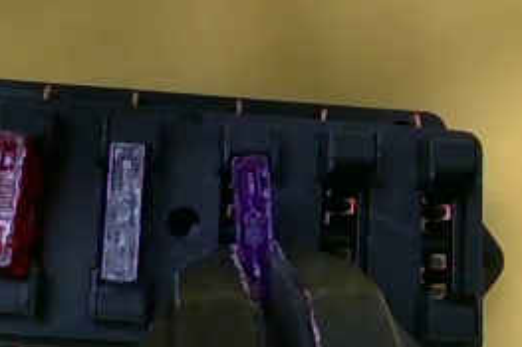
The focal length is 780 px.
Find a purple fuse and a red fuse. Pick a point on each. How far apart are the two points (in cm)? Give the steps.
Purple fuse: at (251, 169), depth ≈ 11.4 cm
Red fuse: at (12, 215), depth ≈ 11.0 cm
Difference in the image plane ≈ 3.4 cm
Depth difference = 11.4 − 11.0 = 0.4 cm
Total distance = √(difference in the image plane² + depth difference²) = √(3.4² + 0.4²) = 3.4 cm
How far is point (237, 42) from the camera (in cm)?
14.9
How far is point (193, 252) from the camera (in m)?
0.12
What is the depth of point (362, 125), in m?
0.12
